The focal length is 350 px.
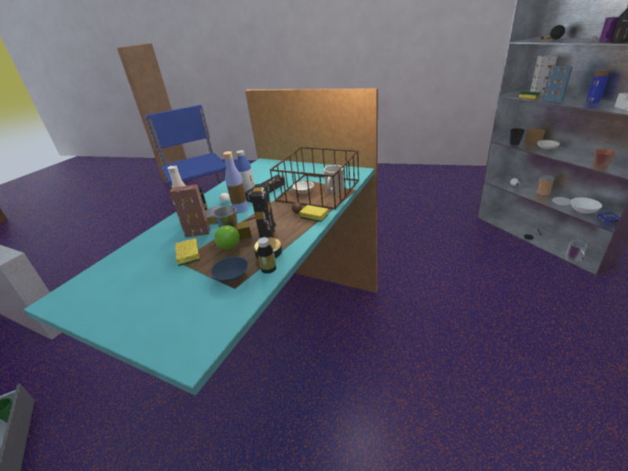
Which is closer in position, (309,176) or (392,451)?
(392,451)

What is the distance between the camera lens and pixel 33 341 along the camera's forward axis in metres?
1.919

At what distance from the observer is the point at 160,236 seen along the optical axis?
49.34 inches

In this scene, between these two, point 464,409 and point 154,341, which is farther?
point 464,409

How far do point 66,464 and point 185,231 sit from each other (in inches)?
40.89

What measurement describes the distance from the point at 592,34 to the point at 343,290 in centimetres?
184.5

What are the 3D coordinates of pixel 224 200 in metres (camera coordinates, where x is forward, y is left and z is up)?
(1.407, 0.362, 0.141)

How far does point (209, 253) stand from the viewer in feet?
3.689

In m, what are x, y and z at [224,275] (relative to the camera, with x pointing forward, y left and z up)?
(1.016, 0.261, -0.115)

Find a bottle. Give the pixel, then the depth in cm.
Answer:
(235, 184), 128.5 cm

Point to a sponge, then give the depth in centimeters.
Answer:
(314,213), 122.9 centimeters

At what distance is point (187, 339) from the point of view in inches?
32.61

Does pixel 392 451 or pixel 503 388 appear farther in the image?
pixel 503 388

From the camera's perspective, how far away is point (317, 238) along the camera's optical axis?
1.156 meters

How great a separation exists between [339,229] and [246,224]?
2.564 feet

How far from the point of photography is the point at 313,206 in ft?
4.348

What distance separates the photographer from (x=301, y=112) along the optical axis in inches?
63.43

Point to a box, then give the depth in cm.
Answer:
[263,211], 106.4 cm

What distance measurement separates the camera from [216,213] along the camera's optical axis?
3.959 ft

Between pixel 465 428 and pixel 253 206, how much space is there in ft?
3.747
